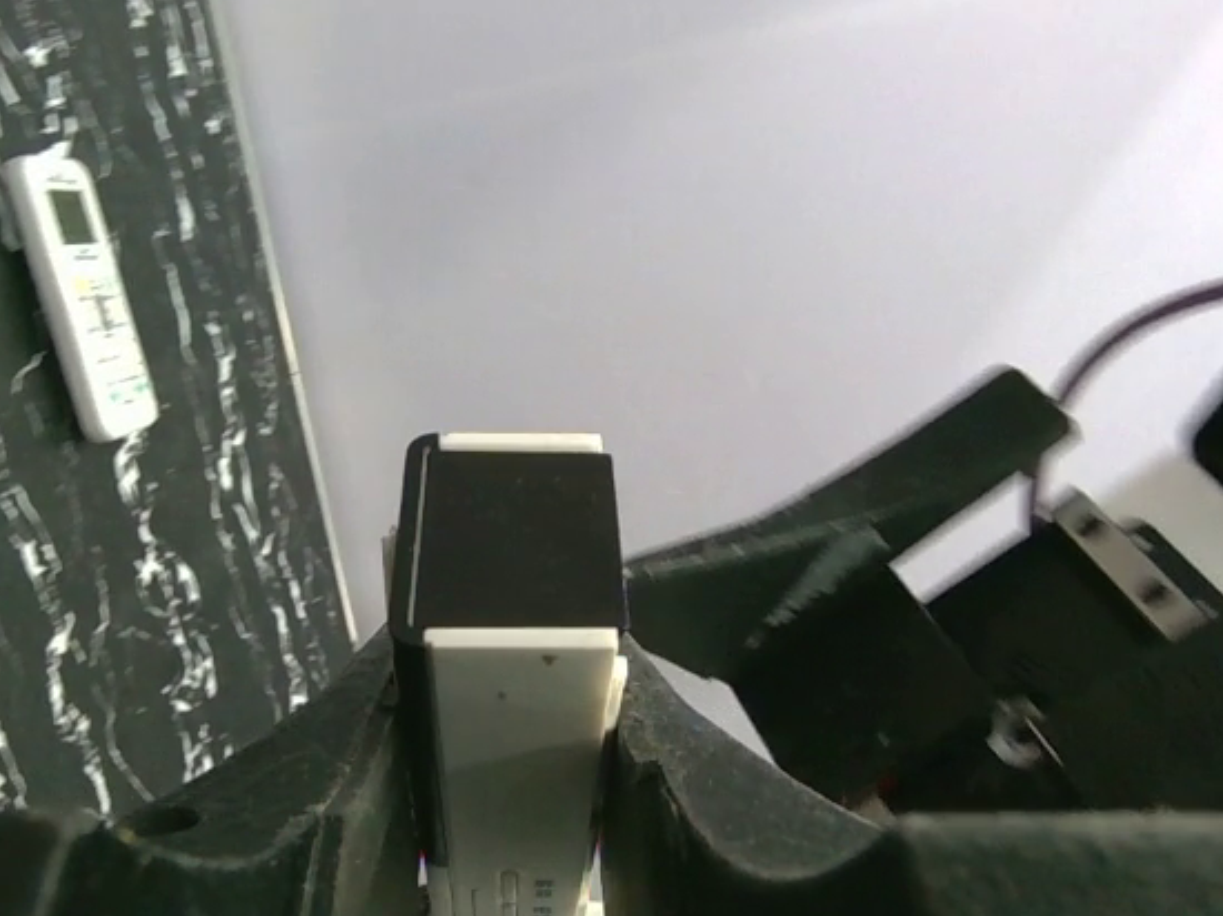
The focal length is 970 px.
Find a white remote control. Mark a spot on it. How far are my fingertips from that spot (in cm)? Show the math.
Where the fingertips would meet: at (510, 635), depth ≈ 14.9 cm
White remote control: at (47, 178), depth ≈ 43.7 cm
Forward = object depth - fingertip depth = 43.7 - 14.9 = 28.8 cm
Right of the fingertips ≈ -21.6 cm
Down from the fingertips ≈ -17.4 cm
Straight-line distance = √(forward² + right² + down²) = √(28.8² + (-21.6)² + (-17.4)²) = 40.0 cm
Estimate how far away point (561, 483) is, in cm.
10.5
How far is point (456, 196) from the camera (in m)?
0.757
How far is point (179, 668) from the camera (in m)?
0.522
